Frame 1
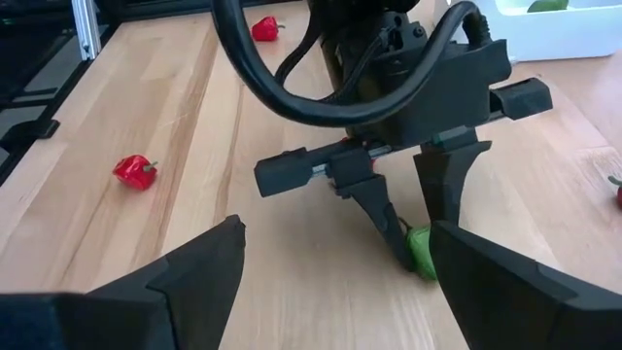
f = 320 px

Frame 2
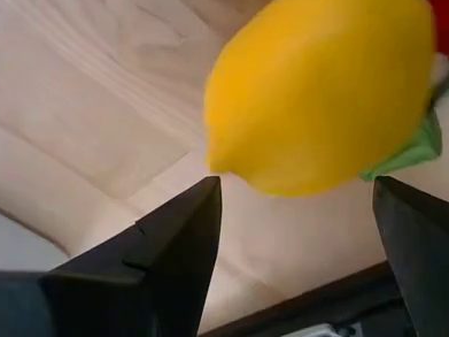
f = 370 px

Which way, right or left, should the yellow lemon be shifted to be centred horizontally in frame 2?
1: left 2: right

1: left

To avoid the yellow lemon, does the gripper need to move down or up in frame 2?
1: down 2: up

1: down

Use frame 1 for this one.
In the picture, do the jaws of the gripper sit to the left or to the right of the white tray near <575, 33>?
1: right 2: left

2: left

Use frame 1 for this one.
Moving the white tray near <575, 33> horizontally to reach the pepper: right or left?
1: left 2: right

1: left

